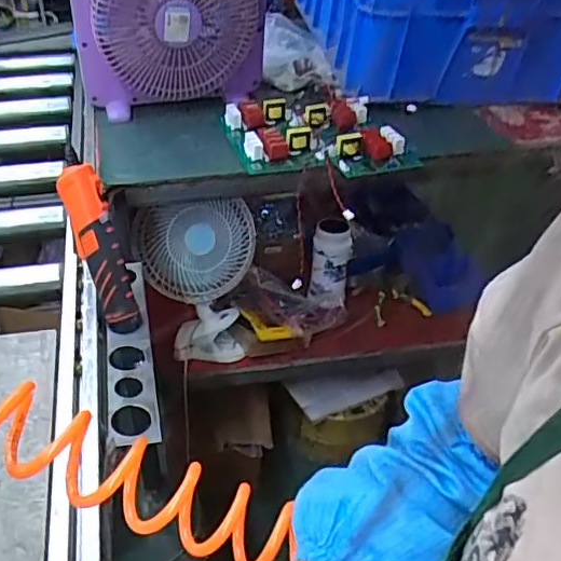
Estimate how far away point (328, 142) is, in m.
0.94
